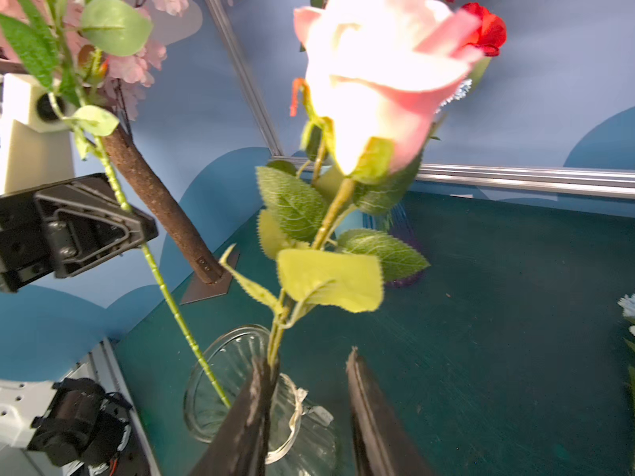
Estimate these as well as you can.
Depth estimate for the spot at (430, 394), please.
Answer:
Depth: 39.4 centimetres.
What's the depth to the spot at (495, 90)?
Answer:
Roughly 46.8 centimetres from the viewpoint.
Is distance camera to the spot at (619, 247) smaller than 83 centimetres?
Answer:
yes
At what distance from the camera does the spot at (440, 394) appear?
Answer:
Maybe 39.1 centimetres.
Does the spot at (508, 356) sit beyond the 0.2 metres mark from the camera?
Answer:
yes
